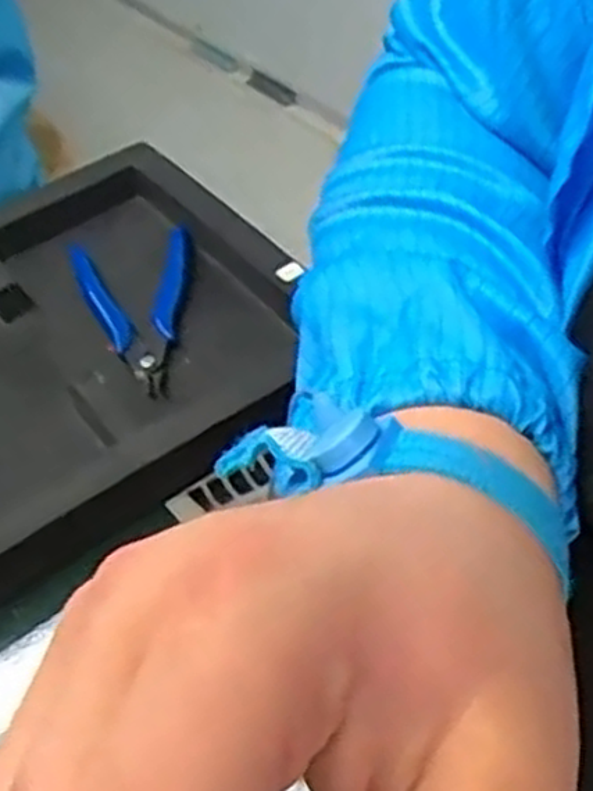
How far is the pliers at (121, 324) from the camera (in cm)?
50.8
